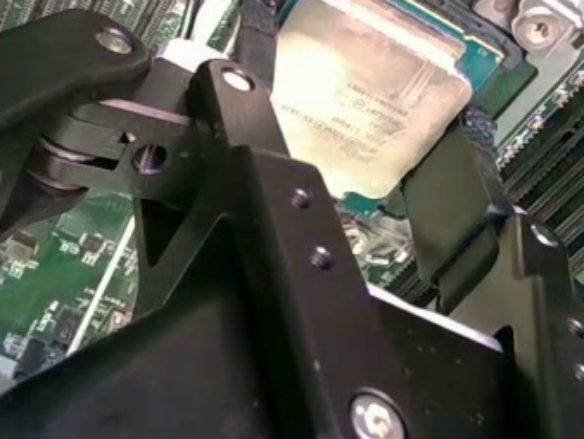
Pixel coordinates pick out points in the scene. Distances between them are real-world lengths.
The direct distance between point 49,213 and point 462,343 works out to 61 millimeters.
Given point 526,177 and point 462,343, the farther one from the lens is point 526,177.
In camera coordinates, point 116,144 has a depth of 102 millimeters.
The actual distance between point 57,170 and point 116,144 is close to 9 millimeters.
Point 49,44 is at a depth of 94 millimeters.
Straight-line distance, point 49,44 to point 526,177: 117 millimeters.
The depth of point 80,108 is 96 millimeters.
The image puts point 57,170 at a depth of 101 millimeters.
